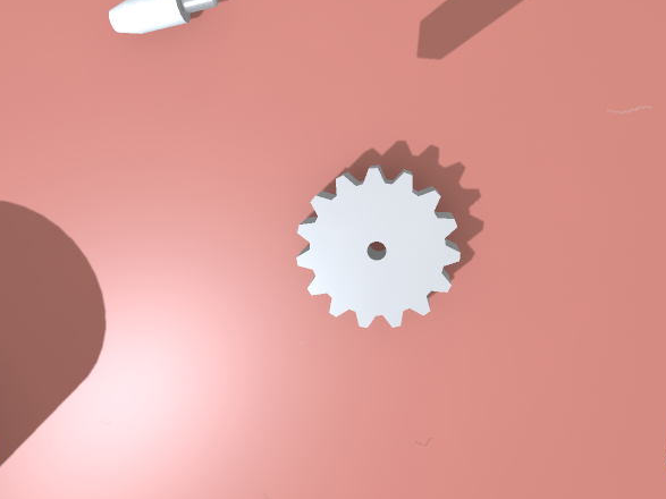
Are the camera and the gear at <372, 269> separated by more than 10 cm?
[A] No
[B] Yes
B
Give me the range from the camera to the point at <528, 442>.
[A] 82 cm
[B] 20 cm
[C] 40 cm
B
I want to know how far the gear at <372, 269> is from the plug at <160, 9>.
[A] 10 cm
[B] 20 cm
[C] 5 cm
A
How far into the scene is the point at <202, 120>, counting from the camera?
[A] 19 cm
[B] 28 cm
A
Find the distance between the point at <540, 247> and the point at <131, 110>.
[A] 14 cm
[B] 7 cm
A
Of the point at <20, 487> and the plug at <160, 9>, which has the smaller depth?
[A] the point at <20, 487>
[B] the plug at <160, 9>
B
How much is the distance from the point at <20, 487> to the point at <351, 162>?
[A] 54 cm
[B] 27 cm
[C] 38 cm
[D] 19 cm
D
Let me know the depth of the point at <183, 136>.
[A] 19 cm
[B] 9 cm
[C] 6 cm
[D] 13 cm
A
